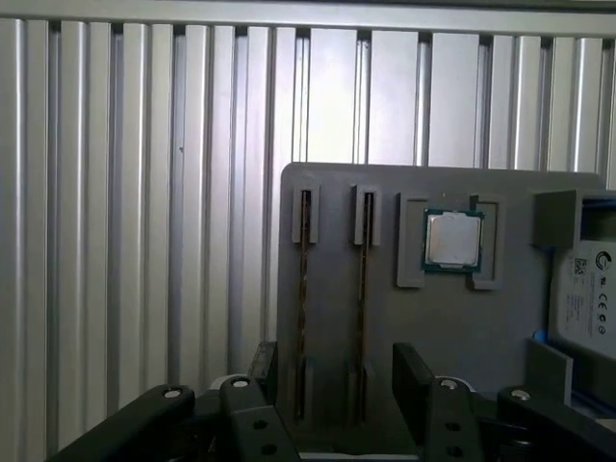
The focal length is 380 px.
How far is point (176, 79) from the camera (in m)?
0.242
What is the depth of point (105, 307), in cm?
24.4
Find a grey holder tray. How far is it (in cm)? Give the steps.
Location: (469, 322)
Edge pixels: (278, 306), (546, 315)
Apparent span = sqrt((546 - 278)^2 + (315 - 306)^2) = 268 px
Real span: about 17.0 cm
Depth = focal length * real span / apparent span = 380 * 17.0 / 268 = 24.1 cm
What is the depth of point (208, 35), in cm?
24.1
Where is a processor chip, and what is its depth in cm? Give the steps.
Location: (452, 245)
Edge pixels: (452, 270), (454, 211)
Apparent span = sqrt((454 - 452)^2 + (270 - 211)^2) = 59 px
Real span: about 3.6 cm
Depth = focal length * real span / apparent span = 380 * 3.6 / 59 = 23.2 cm
